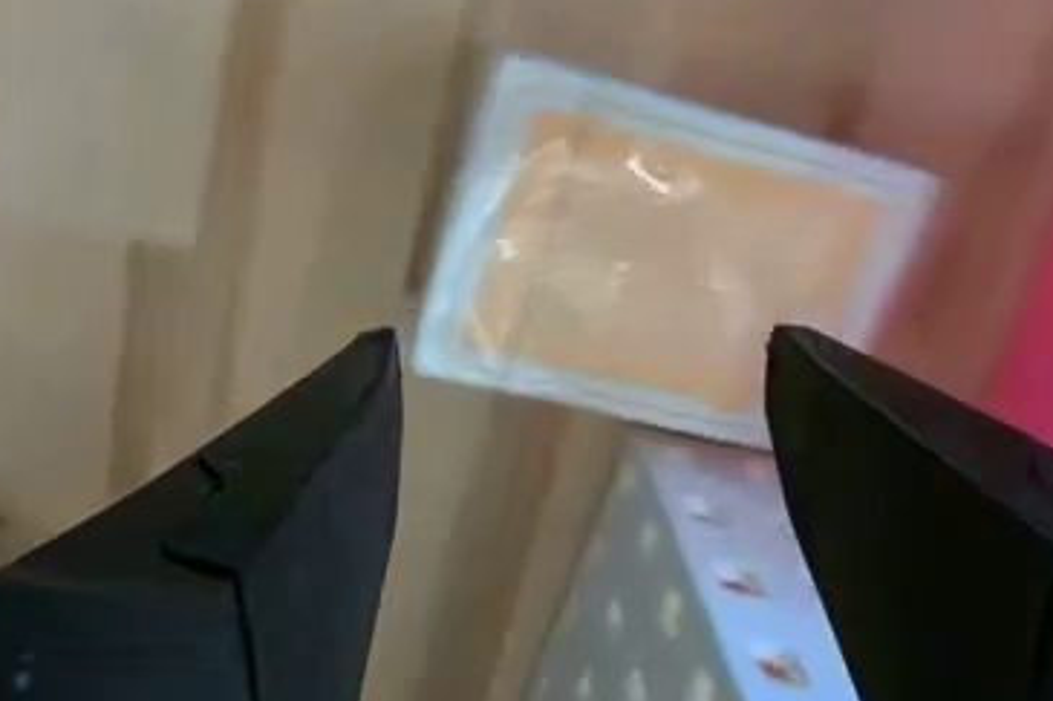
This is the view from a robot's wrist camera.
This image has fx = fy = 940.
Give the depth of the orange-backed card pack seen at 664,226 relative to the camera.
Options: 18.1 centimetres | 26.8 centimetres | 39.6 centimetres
18.1 centimetres

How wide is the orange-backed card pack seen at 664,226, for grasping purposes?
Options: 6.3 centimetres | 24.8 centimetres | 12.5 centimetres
6.3 centimetres

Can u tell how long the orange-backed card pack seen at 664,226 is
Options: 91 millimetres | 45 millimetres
91 millimetres

